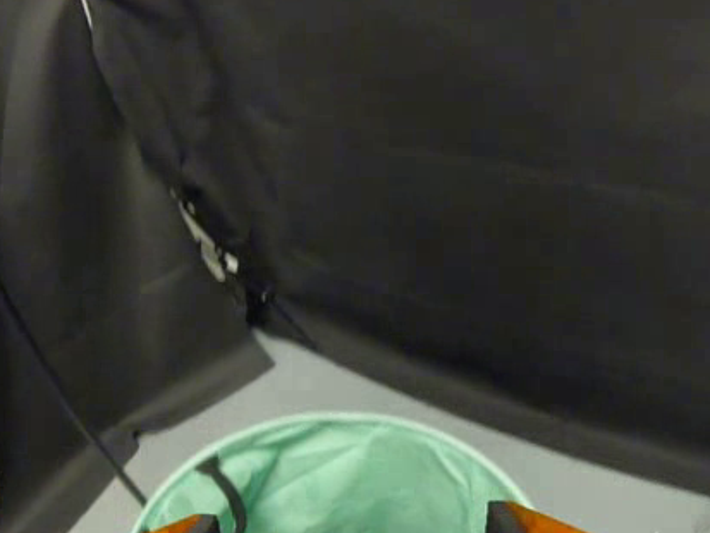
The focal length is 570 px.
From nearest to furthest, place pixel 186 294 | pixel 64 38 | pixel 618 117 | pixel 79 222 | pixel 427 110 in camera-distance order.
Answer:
pixel 618 117 < pixel 427 110 < pixel 64 38 < pixel 79 222 < pixel 186 294

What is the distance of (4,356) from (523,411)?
0.993m

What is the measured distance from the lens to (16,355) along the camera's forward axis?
89.0 centimetres

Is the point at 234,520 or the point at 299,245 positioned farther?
the point at 299,245

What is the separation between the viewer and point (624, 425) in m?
0.873

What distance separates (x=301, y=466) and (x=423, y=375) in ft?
1.940

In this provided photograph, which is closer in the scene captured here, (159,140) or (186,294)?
(159,140)

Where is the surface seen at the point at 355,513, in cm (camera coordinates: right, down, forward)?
(0.2, 31.2, 55.9)

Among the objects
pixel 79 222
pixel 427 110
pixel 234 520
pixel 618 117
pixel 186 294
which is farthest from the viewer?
pixel 186 294

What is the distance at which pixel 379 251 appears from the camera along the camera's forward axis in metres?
0.953

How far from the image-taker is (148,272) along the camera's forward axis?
1.133 metres

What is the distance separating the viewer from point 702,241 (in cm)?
62.5

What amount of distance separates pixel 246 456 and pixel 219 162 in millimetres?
686

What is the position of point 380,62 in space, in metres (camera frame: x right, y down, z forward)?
(0.037, -0.315, 0.705)

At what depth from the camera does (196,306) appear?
122.6cm

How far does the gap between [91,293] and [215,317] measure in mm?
308

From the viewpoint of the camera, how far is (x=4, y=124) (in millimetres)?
842

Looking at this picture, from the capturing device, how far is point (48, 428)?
0.986 m

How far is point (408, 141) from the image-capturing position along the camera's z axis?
77.3 cm

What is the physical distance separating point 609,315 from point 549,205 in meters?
0.225

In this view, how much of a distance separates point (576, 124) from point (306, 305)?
2.354 feet

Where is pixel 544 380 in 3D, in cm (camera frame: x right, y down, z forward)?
(34.3, 23.0, 93.3)
